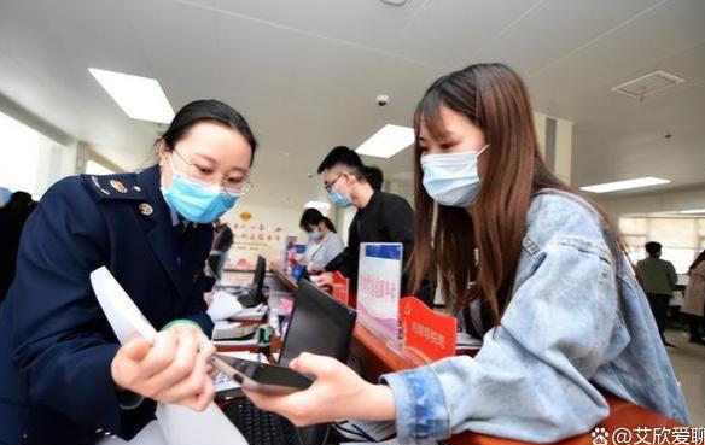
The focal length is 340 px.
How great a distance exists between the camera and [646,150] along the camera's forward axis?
5.08 m

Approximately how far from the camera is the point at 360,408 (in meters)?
0.43

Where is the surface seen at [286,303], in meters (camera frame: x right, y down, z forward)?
(-0.45, 0.55, 2.33)

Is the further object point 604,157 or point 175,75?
point 604,157

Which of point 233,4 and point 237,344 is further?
point 233,4

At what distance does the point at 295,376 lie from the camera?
16.3 inches

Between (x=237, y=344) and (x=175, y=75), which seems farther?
(x=175, y=75)

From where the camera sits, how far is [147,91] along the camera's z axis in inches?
150

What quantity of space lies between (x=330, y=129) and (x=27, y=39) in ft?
10.3

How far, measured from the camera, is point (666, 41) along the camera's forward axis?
254 centimetres

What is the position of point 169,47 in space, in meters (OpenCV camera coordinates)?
(-1.57, -1.50, 2.88)

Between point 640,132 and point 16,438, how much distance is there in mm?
5815

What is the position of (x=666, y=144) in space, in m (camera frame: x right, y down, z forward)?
(4.25, -1.06, 4.79)

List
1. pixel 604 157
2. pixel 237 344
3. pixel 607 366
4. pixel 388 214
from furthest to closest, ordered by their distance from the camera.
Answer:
pixel 604 157 → pixel 388 214 → pixel 237 344 → pixel 607 366

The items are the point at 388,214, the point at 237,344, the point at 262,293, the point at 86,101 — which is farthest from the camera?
the point at 86,101

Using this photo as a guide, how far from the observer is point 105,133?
5.56m

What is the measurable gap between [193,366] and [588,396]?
0.51m

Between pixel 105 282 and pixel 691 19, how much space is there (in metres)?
3.44

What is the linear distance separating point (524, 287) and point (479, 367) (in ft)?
0.45

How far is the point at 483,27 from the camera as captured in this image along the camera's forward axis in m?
2.46

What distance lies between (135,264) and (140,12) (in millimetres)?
2574

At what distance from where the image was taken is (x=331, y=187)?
2236 millimetres

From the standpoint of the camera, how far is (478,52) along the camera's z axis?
2.76 metres
